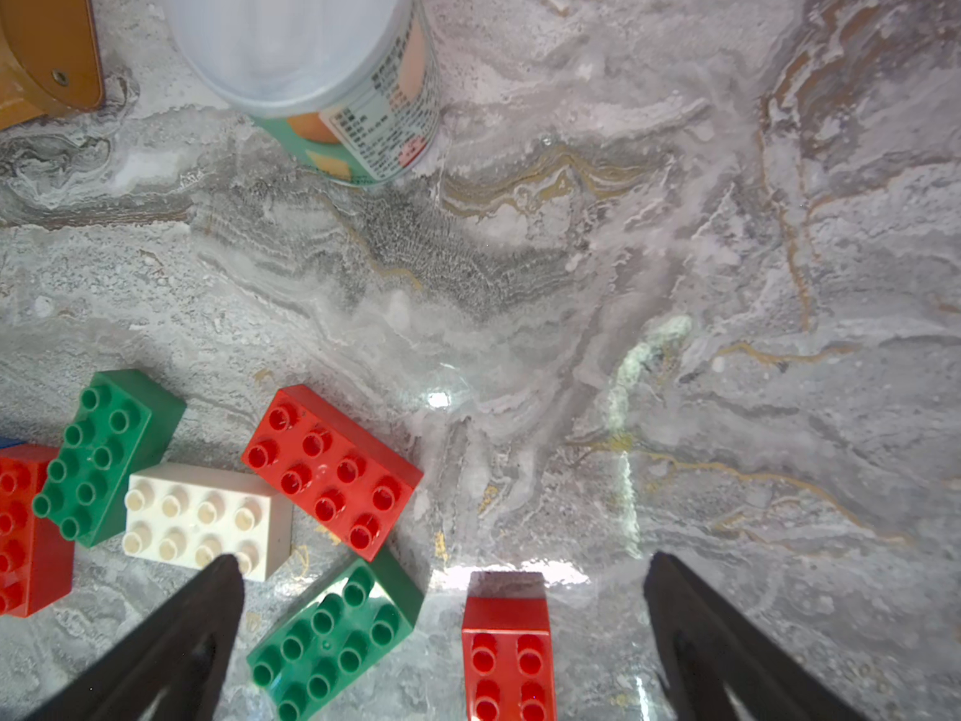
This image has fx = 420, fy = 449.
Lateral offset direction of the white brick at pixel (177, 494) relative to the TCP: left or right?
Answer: Left.
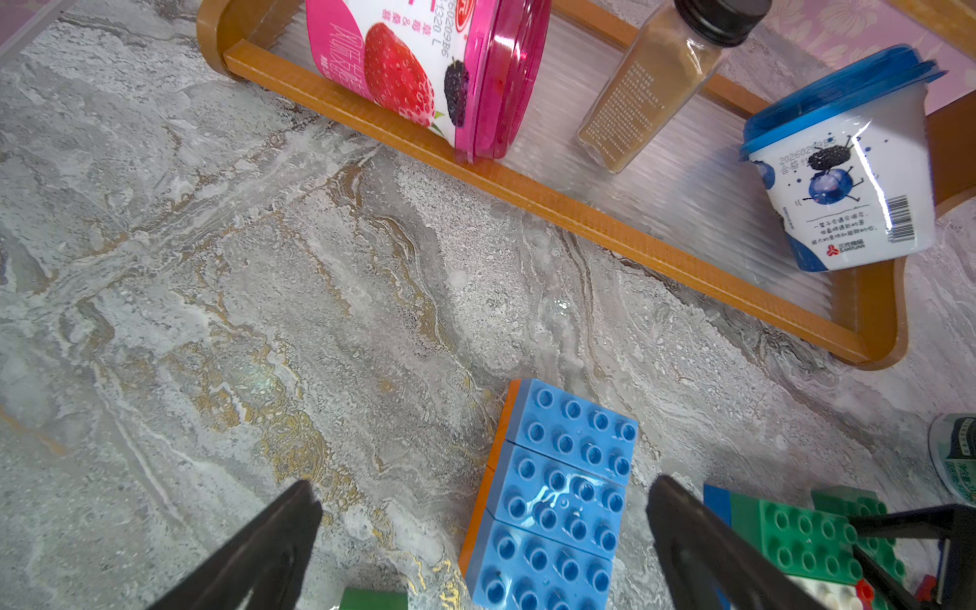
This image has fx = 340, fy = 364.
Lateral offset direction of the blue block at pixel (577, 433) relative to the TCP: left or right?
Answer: Right.
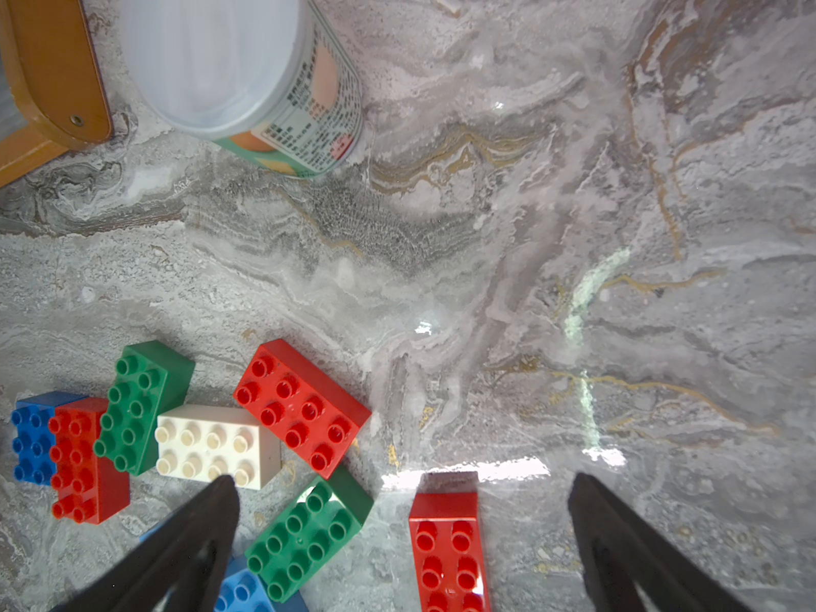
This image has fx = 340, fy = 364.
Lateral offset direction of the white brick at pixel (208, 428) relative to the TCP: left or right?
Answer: Left.
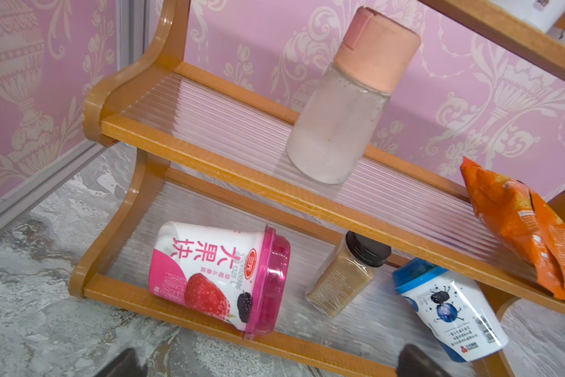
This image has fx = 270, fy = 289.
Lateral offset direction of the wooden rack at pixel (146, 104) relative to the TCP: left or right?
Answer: Left.
